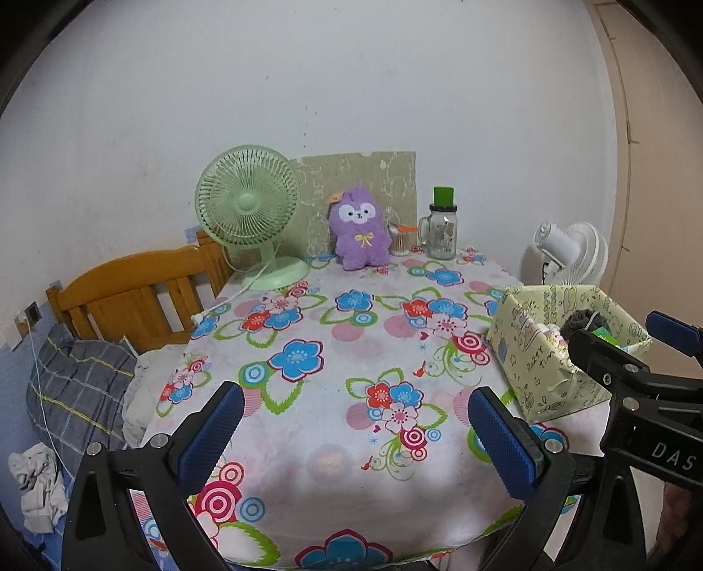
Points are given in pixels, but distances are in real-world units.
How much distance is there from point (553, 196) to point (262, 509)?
116.6cm

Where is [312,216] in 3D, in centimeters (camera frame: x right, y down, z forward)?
(-11.5, -24.9, 70.8)

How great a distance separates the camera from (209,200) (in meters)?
0.44

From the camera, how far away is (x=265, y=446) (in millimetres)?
256

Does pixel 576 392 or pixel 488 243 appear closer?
pixel 576 392

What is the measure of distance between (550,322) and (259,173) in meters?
0.56

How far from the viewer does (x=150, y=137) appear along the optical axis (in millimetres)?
491

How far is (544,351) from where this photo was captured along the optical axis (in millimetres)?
218

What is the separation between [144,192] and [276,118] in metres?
0.45

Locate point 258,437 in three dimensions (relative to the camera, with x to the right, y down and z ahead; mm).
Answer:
(-108, 147, 267)

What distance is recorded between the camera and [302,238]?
734 mm

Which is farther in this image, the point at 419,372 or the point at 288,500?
the point at 419,372

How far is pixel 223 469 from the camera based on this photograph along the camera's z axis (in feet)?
0.74

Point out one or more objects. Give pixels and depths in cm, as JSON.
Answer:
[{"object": "green lid", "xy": [443, 196], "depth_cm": 59.4}, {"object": "flowered table", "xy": [334, 352], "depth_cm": 39.1}, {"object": "small cup", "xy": [400, 240], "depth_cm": 68.5}, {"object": "green desk fan", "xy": [251, 215], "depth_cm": 46.8}, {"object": "purple plush toy", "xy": [361, 229], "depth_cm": 62.4}]

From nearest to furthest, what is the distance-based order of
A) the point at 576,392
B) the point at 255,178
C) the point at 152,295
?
the point at 576,392 → the point at 255,178 → the point at 152,295

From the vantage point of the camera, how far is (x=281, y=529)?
17.3cm

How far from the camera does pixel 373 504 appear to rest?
196mm

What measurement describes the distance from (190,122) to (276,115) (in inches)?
9.84
